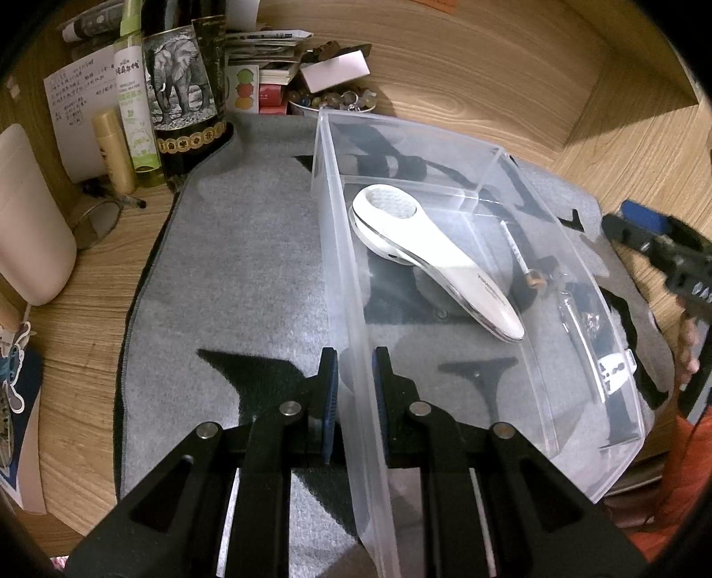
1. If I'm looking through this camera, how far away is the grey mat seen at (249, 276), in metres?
Somewhere near 0.167 m.
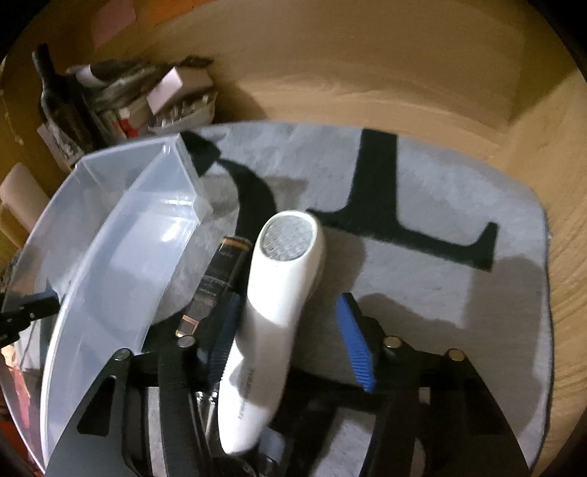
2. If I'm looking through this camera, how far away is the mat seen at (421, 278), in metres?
Somewhere near 0.133 m.
